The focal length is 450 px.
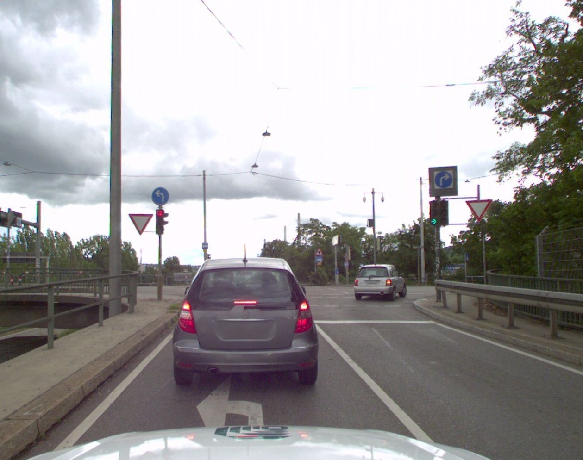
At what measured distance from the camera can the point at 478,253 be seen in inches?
2114

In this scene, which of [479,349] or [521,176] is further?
[521,176]

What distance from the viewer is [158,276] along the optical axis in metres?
37.4

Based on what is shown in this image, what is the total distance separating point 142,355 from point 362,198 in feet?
80.7

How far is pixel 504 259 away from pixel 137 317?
1197 cm

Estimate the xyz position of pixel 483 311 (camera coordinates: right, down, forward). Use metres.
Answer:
(4.99, 2.16, 12.36)

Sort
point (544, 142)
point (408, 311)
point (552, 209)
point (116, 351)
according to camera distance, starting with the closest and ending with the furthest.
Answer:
point (116, 351)
point (408, 311)
point (552, 209)
point (544, 142)

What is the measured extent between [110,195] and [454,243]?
1910 inches

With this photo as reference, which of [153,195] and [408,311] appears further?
[153,195]

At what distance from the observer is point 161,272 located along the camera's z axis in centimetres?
3752

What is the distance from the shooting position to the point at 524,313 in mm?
10986

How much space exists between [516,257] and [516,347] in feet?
27.2

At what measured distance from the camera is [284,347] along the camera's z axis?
16.8 feet

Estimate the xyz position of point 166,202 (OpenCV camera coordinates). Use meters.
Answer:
(-4.41, -0.92, 15.27)

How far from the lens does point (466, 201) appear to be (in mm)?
16097

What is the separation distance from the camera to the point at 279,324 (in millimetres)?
5133

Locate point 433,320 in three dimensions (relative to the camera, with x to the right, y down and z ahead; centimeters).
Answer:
(347, 227, 1153)

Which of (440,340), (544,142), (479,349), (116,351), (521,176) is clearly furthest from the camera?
(521,176)

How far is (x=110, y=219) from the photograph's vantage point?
11306 mm

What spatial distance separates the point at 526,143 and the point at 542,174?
306cm

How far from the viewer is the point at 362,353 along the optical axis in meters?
7.41

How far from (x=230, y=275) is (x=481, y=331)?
569cm

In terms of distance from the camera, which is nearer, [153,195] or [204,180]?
[153,195]
